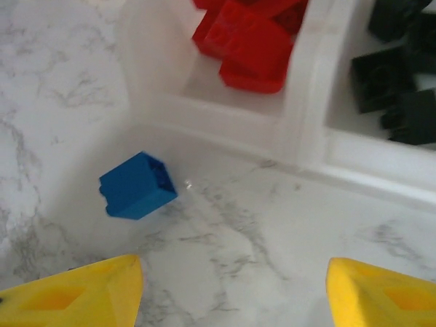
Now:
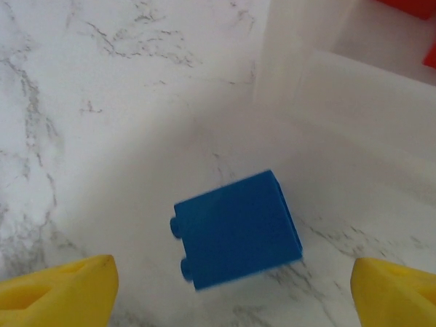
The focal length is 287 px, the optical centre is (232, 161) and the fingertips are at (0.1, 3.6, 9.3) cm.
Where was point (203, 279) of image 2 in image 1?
[115, 208]
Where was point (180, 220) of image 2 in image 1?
[104, 186]
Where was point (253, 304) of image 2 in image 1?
[155, 231]
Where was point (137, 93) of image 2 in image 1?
[84, 127]
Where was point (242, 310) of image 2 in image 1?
[149, 236]
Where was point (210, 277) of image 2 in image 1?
[119, 207]
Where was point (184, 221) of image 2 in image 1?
[105, 185]
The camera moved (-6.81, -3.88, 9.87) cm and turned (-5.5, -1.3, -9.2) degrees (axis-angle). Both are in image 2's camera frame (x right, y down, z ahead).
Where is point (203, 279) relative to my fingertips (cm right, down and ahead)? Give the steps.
In image 1: (115, 208)
Lens distortion: small
Without the rotation = (115, 208) rotated by (5.5, 1.3, 9.2) degrees = (120, 162)
Parallax in y = 162 - 279 = -117 px
Pixels from centre = 162 - 161 = 1 px
Depth = (focal length * move down - pixels from centre * move ahead) / parallax = (287 * (-3.88) - 1 * 9.87) / (-117) = (-1113.56 - 9.87) / (-117) = -1123.43 / (-117) = 9.6 cm
Right of the camera = (x - centre x) * depth / focal length = (203 - 232) * 9.6 / 287 = -1.0 cm
Down from the camera = (y - centre y) * depth / focal length = (279 - 161) * 9.6 / 287 = 3.9 cm
From the fingertips = (right, down, depth) - fingertips = (-1.0, 3.9, 9.6) - (0.1, 3.6, 9.3) = (-1.1, 0.3, 0.3) cm
Between the fingers? yes
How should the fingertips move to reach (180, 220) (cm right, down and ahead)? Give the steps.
In image 1: (104, 186)
Lens distortion: small
Without the rotation = (104, 186) rotated by (5.5, 1.3, 9.2) degrees = (112, 138)
Parallax in y = 138 - 220 = -82 px
Pixels from centre = 138 - 161 = -23 px
Depth = (focal length * move down - pixels from centre * move ahead) / parallax = (287 * (-3.88) - (-23) * 9.87) / (-82) = (-1113.56 - (-227.01)) / (-82) = -886.55 / (-82) = 10.8 cm
Right of the camera = (x - centre x) * depth / focal length = (180 - 232) * 10.8 / 287 = -2.0 cm
Down from the camera = (y - centre y) * depth / focal length = (220 - 161) * 10.8 / 287 = 2.2 cm
From the fingertips = (right, down, depth) - fingertips = (-2.0, 2.2, 10.8) - (0.1, 3.6, 9.3) = (-2.1, -1.4, 1.5) cm
Between the fingers? no
